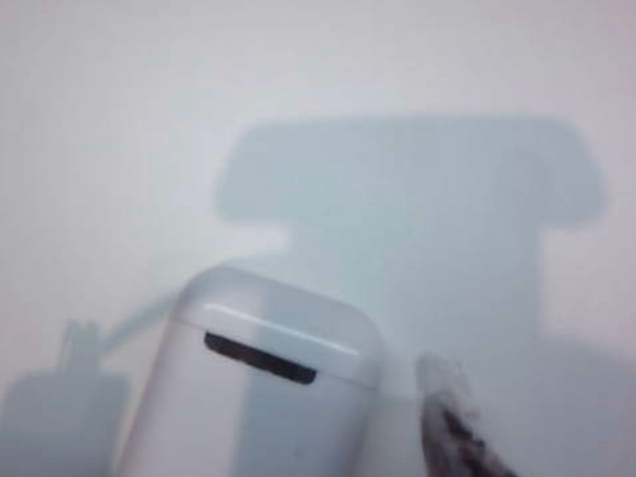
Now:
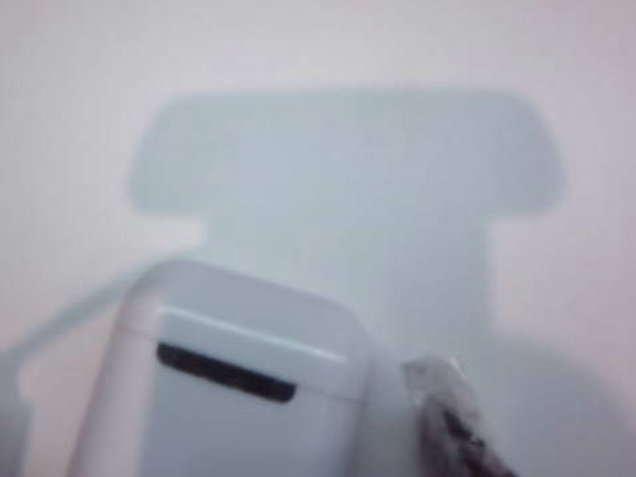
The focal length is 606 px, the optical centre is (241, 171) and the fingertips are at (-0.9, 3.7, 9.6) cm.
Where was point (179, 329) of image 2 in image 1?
[222, 322]
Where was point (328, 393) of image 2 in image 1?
[342, 378]
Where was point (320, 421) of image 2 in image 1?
[334, 401]
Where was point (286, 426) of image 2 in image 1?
[307, 404]
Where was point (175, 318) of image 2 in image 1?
[220, 313]
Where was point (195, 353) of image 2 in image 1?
[235, 342]
